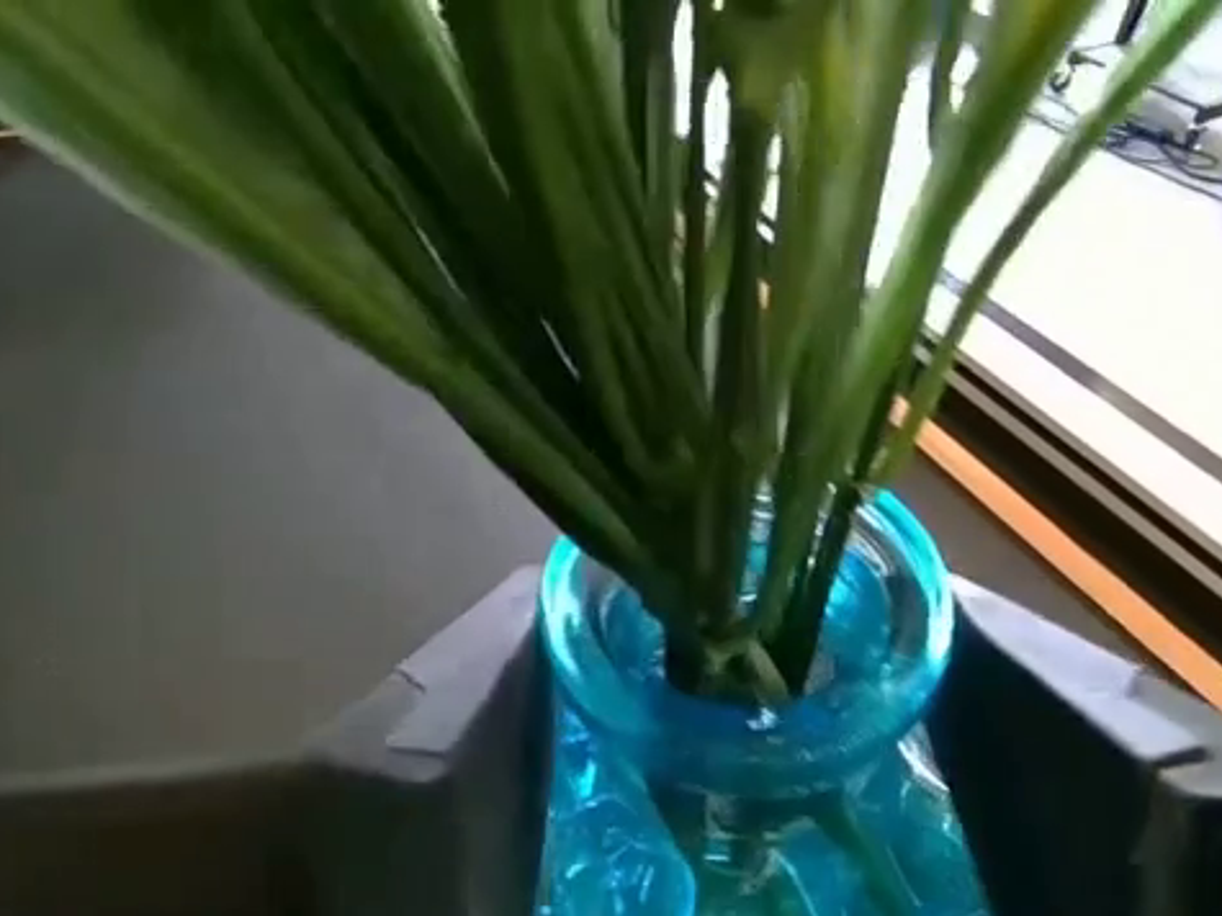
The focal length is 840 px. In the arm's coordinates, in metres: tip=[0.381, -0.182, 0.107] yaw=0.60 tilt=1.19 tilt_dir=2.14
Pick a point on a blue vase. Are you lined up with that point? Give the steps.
Blue vase: pixel (739, 814)
Going straight down, the gripper lands at: (771, 604)
Error right in the image ≈ -0.007 m
Error up in the image ≈ -0.029 m
Image right, in the arm's axes = (cos(yaw), sin(yaw)) = (cos(0.60), sin(0.60)) = (0.825, 0.565)
Image up, in the arm's axes = (-sin(yaw), cos(yaw)) = (-0.565, 0.825)
Move = error right × image right + error up × image up = -0.007 × (0.825, 0.565) + (-0.029) × (-0.565, 0.825) = (0.011, -0.028) m
Target = tip + move = (0.381, -0.182) + (0.011, -0.028) = (0.392, -0.210) m
Length of the move = √(0.011² + (-0.028)²) = 0.030 m
Lined up (within 0.02 m)? 0.030 ≥ 0.02, so no
